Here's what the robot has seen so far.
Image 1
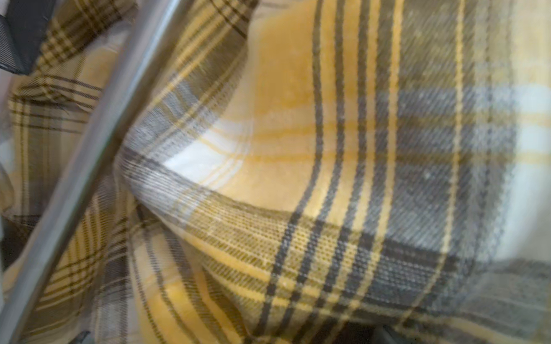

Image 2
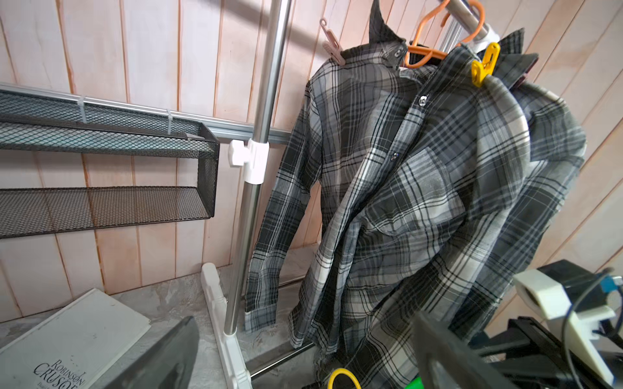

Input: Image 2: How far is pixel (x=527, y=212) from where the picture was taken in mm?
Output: 312 mm
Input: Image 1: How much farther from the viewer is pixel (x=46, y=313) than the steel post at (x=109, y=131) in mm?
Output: 67 mm
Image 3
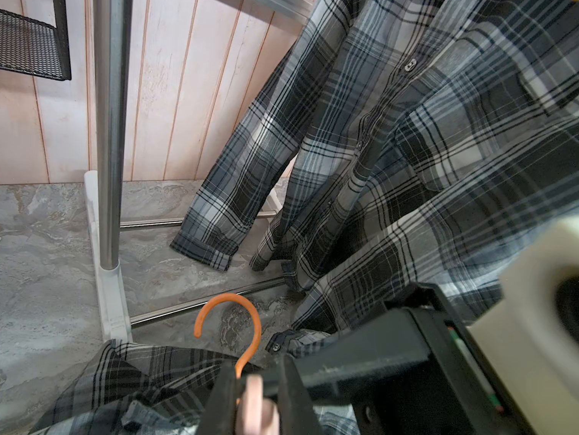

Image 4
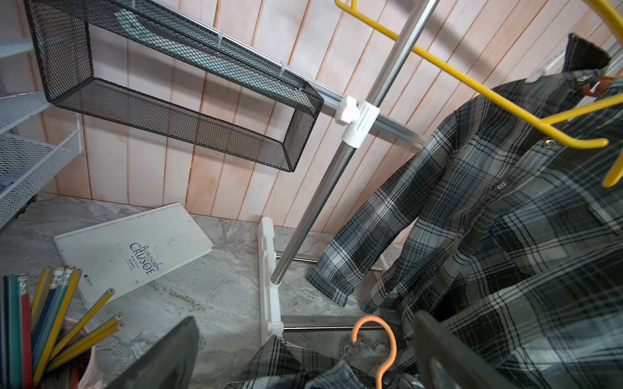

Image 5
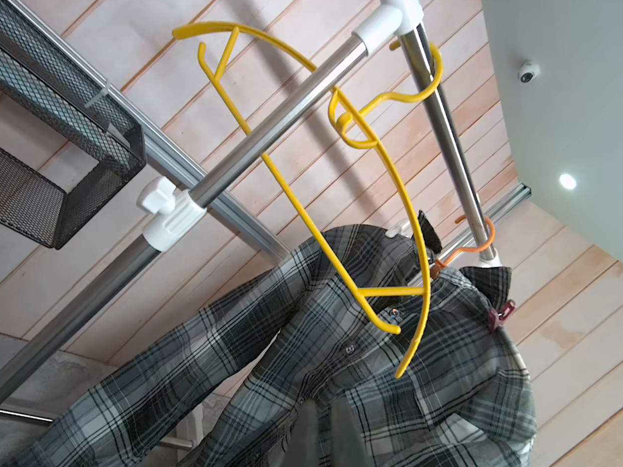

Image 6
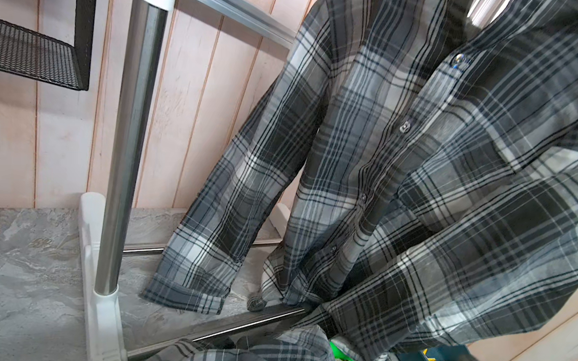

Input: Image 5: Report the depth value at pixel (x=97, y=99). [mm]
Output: 370 mm
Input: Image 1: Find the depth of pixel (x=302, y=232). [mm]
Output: 94 mm
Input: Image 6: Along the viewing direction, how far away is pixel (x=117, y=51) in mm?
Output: 437 mm
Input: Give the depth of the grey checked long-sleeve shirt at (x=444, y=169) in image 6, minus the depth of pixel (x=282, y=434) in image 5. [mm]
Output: -137 mm
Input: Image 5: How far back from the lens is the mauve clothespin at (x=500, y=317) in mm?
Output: 376 mm
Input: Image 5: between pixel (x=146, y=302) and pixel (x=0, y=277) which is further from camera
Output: pixel (x=146, y=302)
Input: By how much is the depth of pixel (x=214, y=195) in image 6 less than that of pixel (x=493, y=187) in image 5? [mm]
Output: 364 mm
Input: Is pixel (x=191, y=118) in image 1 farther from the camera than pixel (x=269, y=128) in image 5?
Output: nope
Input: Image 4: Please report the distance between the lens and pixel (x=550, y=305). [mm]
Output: 279 mm
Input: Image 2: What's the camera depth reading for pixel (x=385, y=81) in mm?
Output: 345 mm
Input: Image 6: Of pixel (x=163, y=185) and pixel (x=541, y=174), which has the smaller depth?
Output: pixel (x=541, y=174)
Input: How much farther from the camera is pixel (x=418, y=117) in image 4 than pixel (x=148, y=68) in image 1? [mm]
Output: 418 mm
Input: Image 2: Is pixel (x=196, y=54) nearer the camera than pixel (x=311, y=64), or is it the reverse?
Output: pixel (x=196, y=54)
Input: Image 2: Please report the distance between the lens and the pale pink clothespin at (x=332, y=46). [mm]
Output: 376 mm
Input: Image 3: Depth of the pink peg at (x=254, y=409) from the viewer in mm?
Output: 65 mm
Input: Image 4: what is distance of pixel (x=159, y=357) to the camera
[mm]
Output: 69 mm
